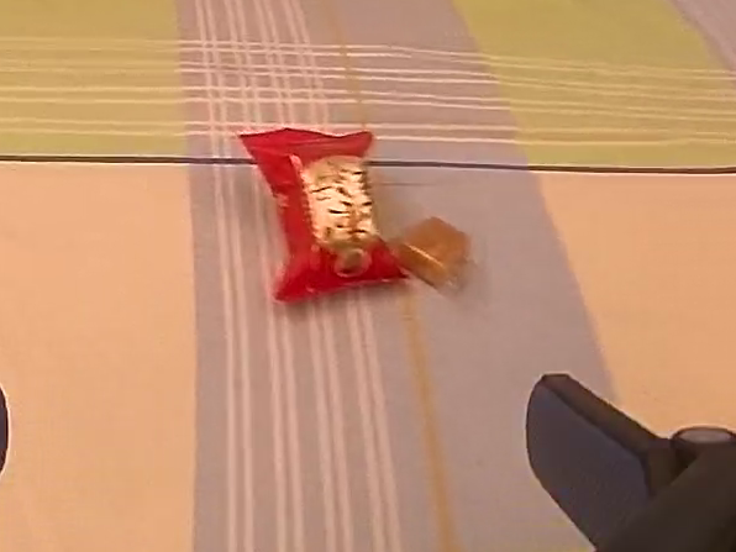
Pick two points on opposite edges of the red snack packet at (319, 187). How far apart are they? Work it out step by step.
Physical size ≈ 5.9 cm
Endpoints: (307, 131), (341, 289)
Size in the image = √((341 − 307)² + (289 − 131)²) = 162 px
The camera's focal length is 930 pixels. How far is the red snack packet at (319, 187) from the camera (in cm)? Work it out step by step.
Distance from the camera = focal length × physical size / size in the image = 930 × 5.9 / 162 = 33.9 cm
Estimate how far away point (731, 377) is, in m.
0.318
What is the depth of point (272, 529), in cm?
26.2
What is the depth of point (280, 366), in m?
0.307
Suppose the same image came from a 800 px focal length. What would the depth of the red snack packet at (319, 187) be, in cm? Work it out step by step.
Distance from the camera = focal length × physical size / size in the image = 800 × 5.9 / 162 = 29.1 cm
